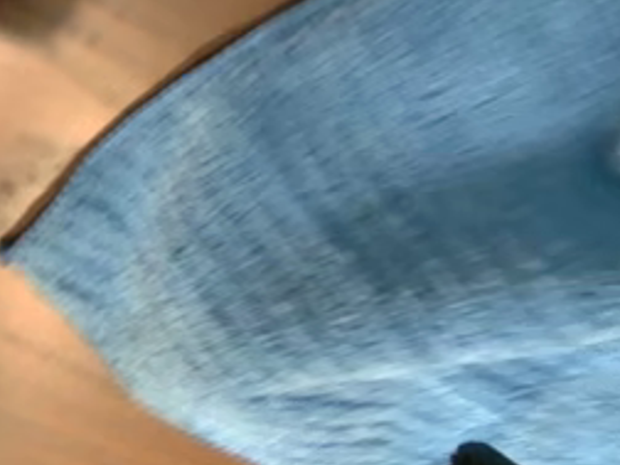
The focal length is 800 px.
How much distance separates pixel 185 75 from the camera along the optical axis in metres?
0.169

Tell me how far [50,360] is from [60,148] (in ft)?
0.222

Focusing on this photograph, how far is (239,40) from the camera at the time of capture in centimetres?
16.6

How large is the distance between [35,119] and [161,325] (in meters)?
0.064

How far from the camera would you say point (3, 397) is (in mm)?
222

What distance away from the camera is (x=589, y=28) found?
0.170 metres

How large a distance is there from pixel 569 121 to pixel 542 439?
0.330 feet

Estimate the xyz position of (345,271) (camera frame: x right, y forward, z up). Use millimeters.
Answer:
(8, 194, -9)

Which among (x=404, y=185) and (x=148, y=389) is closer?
(x=404, y=185)

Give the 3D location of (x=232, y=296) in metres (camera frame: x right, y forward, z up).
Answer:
(-0.020, 0.199, -0.016)

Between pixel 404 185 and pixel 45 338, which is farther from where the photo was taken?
pixel 45 338

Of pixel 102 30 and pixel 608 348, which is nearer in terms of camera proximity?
pixel 102 30

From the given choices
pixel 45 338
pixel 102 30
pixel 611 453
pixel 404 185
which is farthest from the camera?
pixel 611 453

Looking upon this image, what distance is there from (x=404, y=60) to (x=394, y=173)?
1.08 inches

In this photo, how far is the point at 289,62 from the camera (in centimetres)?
16.9

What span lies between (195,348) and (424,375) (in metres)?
0.061

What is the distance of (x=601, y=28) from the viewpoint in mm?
170

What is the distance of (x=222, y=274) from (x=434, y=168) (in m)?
0.056

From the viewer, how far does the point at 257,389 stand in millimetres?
214

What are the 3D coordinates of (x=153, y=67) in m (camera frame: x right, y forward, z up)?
(-0.034, 0.168, 0.036)

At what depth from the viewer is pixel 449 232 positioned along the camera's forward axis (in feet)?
0.626

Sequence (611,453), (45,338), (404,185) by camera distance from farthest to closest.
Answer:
(611,453)
(45,338)
(404,185)

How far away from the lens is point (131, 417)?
229 millimetres
